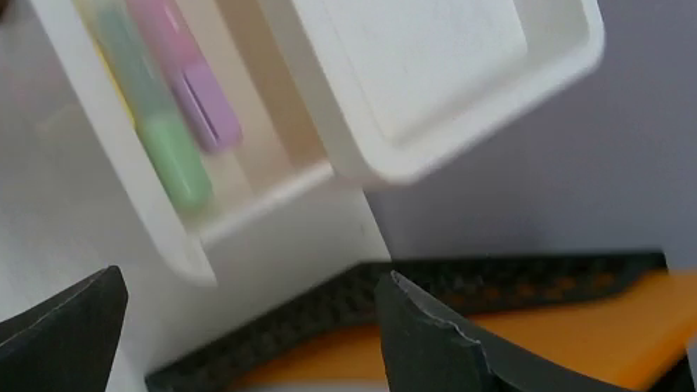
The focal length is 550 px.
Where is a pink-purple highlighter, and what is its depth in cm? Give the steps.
Location: (211, 118)
Edge pixels: (149, 49), (188, 28)
Size in the image = √((188 − 149)² + (49 − 28)²) = 44 px
True size ≈ 2.3 cm
Distance = focal length × true size ÷ size in the image = 550 × 2.3 ÷ 44 = 28.8 cm
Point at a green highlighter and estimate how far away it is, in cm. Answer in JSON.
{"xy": [183, 188], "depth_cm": 27.8}
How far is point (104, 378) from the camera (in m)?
0.133
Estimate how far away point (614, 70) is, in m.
0.375
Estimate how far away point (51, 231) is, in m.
0.400
